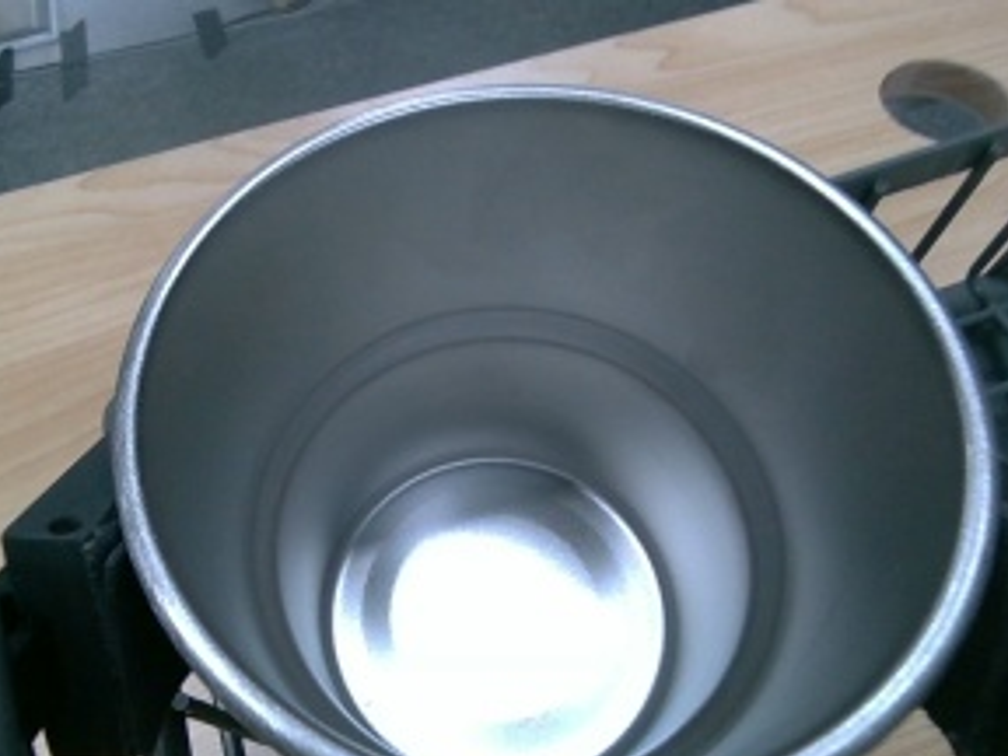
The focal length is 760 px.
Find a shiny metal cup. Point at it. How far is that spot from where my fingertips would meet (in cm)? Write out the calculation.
Where the fingertips would meet: pixel (505, 433), depth ≈ 11.2 cm
Shiny metal cup: pixel (554, 460), depth ≈ 13.2 cm
Forward = object depth - fingertip depth = 13.2 - 11.2 = 2.0 cm
Right of the fingertips ≈ 1.0 cm
Down from the fingertips ≈ 0.5 cm
Straight-line distance = √(forward² + right² + down²) = √(2.0² + 1.0² + 0.5²) = 2.3 cm
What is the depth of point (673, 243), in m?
0.086
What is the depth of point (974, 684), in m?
0.069
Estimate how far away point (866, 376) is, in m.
0.074
